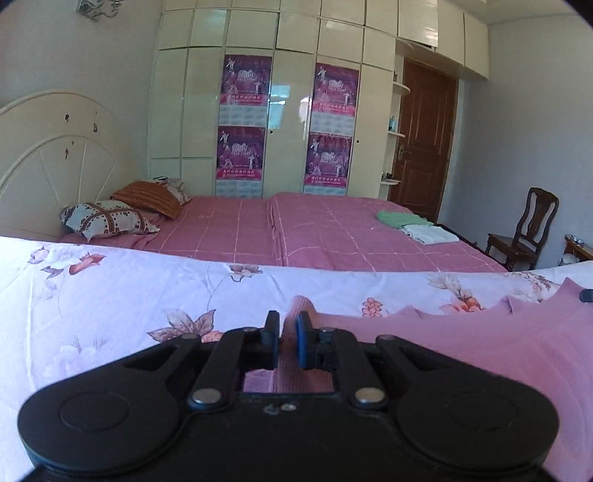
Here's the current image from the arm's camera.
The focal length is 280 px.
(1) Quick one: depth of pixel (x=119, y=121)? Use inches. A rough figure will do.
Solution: 52 in
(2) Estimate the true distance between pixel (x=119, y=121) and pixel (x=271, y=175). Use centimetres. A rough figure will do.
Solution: 129 cm
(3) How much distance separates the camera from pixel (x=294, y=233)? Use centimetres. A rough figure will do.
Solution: 113 cm
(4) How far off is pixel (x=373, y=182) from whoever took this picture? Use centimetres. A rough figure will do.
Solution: 242 cm
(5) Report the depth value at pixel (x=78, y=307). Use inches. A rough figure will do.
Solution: 8 in
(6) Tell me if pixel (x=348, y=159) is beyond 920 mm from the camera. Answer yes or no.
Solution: Yes
